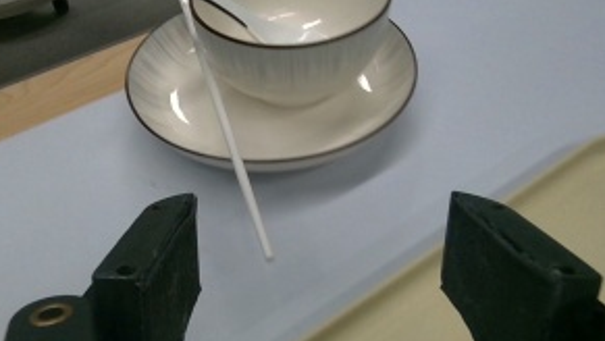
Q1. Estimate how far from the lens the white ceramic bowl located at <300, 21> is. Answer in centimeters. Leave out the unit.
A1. 30.2

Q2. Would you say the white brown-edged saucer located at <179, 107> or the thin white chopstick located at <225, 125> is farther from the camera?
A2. white brown-edged saucer

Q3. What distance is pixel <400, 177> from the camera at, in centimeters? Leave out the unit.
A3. 26.0

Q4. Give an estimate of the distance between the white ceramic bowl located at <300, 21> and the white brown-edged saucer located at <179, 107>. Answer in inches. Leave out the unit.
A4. 3.8

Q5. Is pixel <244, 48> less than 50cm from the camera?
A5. Yes.

